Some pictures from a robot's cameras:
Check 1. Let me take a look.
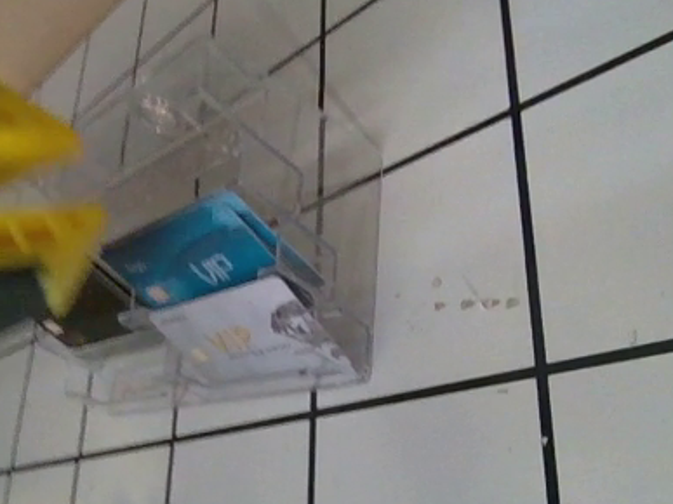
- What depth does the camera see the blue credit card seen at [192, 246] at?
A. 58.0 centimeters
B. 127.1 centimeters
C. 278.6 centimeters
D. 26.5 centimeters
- D.
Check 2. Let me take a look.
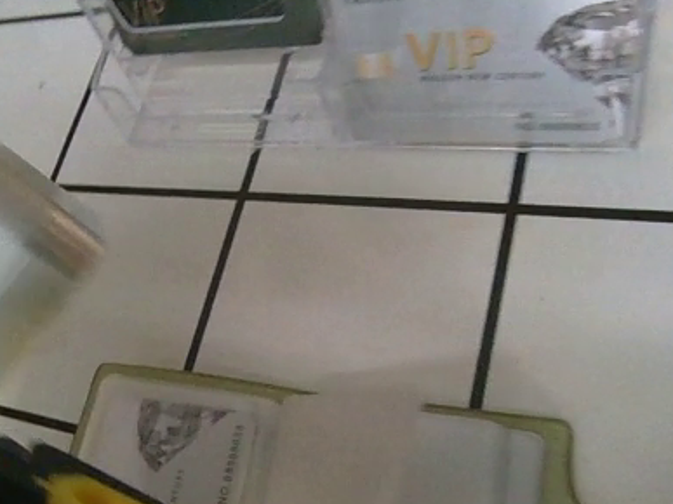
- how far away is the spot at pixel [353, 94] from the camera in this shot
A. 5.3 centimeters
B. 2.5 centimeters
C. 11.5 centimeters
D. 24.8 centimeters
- D.
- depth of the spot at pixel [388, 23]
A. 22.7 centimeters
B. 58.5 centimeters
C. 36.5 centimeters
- A.
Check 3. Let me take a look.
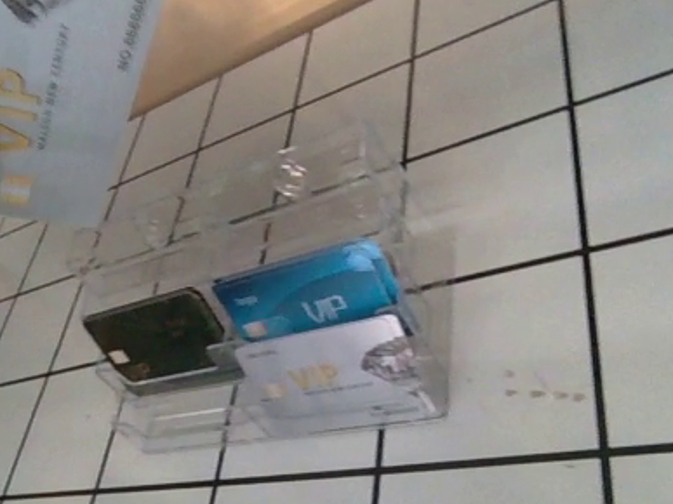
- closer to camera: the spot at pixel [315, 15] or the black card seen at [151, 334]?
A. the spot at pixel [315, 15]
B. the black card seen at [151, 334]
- B.
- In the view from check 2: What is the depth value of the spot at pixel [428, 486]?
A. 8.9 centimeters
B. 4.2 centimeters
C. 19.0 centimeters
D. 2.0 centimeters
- C.
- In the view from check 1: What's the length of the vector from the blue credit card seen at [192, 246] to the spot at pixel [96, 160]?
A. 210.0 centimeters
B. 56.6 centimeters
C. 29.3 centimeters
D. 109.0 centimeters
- C.
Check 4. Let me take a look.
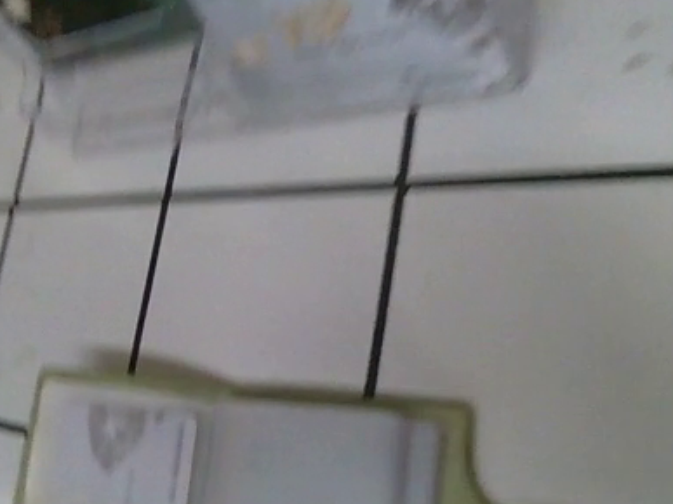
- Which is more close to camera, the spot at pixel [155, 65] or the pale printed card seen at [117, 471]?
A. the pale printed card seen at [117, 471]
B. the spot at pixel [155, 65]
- A.
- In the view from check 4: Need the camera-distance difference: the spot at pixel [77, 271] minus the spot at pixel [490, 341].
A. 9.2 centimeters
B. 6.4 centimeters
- A.
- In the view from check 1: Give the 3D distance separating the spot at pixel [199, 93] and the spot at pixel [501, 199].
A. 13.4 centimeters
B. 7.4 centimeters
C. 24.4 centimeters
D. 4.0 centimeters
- C.
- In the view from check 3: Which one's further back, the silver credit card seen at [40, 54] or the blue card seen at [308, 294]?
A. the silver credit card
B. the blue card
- B.
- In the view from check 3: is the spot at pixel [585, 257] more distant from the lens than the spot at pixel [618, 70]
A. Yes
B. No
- B.
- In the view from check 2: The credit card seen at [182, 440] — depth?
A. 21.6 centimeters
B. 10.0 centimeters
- A.
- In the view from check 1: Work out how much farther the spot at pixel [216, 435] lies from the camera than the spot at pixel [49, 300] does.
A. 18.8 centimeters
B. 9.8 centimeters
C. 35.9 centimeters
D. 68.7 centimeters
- B.
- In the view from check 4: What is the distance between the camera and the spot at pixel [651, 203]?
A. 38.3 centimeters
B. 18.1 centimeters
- B.
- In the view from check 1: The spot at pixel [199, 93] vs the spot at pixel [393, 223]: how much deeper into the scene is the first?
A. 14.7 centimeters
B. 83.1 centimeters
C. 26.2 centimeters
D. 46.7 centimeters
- A.
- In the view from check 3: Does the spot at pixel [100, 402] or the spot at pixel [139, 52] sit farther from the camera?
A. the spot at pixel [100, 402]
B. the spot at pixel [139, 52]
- A.
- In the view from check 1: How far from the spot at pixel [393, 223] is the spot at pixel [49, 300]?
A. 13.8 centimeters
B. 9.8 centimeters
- A.
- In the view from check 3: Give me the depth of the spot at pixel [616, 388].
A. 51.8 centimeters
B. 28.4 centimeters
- B.
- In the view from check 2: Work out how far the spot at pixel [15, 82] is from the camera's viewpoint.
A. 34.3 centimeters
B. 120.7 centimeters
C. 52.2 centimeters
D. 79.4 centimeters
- A.
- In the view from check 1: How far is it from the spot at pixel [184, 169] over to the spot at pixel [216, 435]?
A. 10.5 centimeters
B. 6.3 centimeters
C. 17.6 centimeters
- C.
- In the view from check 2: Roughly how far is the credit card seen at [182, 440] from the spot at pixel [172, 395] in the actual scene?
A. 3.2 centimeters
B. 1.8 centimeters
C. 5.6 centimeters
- B.
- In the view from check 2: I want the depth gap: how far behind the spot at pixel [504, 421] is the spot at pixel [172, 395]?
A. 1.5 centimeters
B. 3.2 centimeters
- B.
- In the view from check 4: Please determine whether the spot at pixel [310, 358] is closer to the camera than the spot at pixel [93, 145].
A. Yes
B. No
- A.
